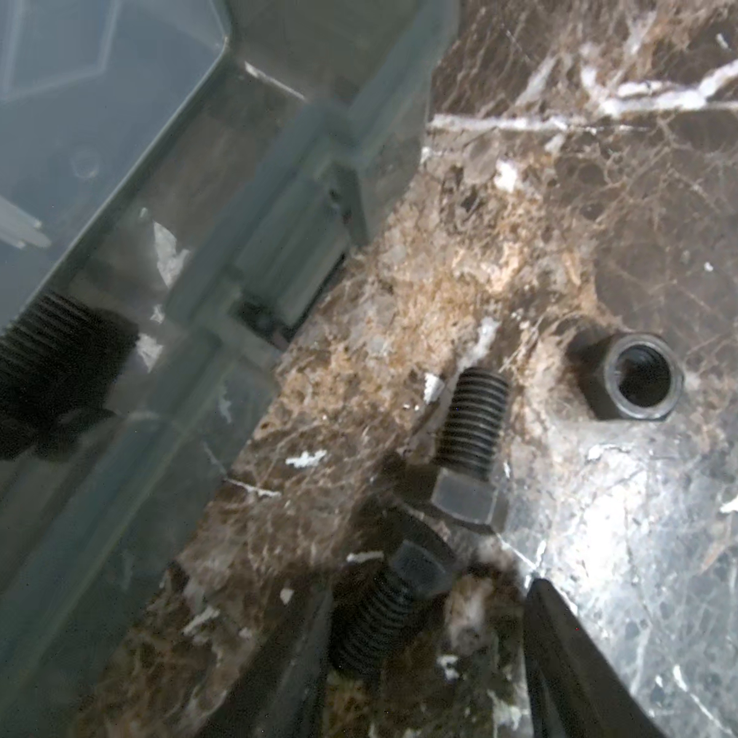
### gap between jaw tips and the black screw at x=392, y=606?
1.1 cm

